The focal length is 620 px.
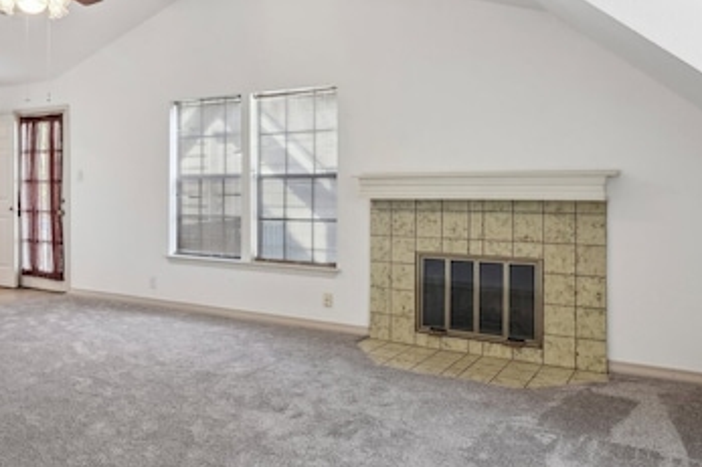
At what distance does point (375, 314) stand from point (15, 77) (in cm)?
482

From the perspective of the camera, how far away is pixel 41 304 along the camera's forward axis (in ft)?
19.9

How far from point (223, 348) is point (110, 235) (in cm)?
248

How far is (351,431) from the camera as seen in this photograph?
3060 mm

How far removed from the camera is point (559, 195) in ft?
13.4

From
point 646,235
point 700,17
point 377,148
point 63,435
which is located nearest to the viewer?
point 700,17

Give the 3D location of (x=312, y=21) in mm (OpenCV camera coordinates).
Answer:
(-321, -1753, 4956)

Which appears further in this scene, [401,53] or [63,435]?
[401,53]

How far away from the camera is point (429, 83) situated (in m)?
4.54

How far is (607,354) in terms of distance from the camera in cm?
410

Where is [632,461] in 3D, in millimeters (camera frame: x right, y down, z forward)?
(1194, 966, 2781)

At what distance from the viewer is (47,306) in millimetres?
5969

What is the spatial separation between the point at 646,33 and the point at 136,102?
484 cm

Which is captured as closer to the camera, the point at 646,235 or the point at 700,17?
the point at 700,17

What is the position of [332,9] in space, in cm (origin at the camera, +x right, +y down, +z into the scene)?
(-15, -181, 485)

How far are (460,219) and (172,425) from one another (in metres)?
2.42

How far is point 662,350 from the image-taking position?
399 centimetres

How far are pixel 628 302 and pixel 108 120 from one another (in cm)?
499

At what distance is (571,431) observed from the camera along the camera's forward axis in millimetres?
3106

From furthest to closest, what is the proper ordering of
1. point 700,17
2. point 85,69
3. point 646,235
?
point 85,69 → point 646,235 → point 700,17

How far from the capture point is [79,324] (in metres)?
5.23

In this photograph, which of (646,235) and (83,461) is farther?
(646,235)

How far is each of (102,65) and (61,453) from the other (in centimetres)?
451
